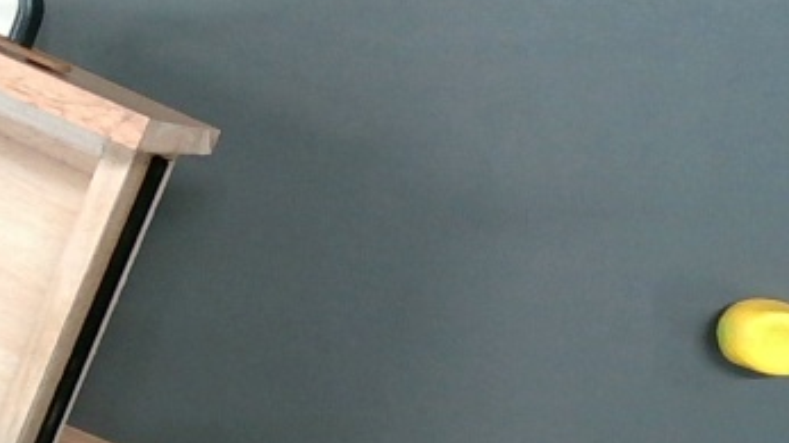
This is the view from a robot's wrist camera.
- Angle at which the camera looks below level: 84°
